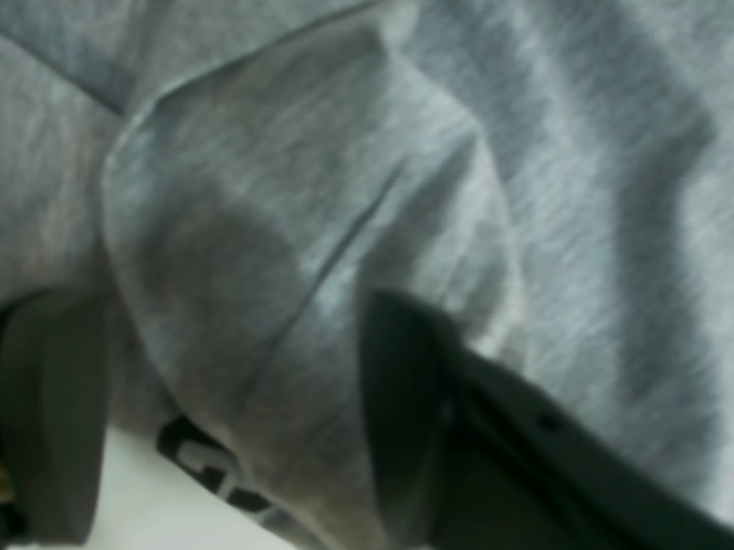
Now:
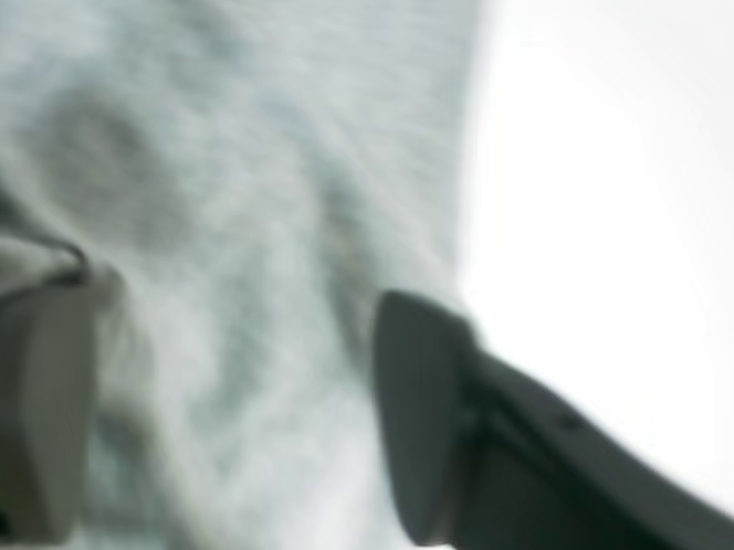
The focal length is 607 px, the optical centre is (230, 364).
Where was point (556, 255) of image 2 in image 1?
out of view
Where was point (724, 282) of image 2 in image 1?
out of view
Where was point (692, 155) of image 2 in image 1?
out of view
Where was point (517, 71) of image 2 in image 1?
out of view
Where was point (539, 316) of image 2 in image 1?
out of view
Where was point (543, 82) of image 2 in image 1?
out of view
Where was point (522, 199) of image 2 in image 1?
out of view
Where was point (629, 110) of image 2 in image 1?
out of view
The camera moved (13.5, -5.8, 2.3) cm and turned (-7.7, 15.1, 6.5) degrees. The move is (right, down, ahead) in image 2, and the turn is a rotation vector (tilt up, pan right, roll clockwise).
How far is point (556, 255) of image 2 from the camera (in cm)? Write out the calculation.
Same point in image 1: out of view, so can't triangulate
Depth by eye ≈ 21.6 cm
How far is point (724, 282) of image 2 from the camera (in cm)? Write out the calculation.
Same point in image 1: out of view, so can't triangulate
Depth by eye ≈ 24.8 cm
